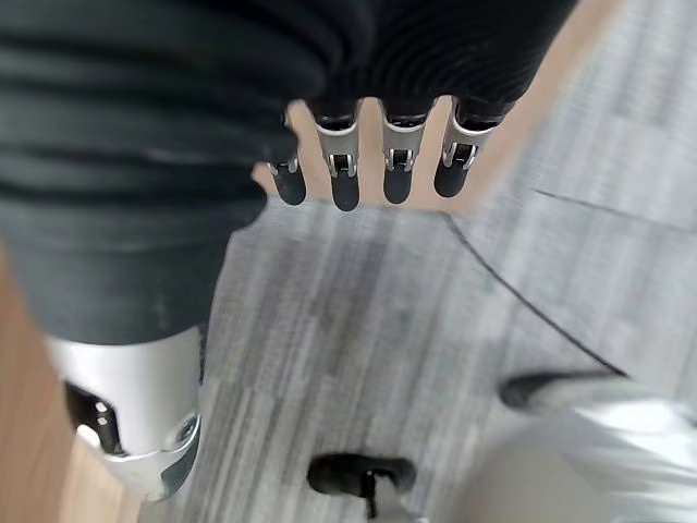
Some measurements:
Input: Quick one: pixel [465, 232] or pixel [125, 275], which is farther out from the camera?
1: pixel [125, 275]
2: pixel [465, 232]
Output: 2
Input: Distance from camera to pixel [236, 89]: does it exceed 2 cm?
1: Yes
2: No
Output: 1
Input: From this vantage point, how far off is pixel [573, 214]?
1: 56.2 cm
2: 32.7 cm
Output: 1
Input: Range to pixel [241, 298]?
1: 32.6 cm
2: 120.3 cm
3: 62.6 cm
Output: 3
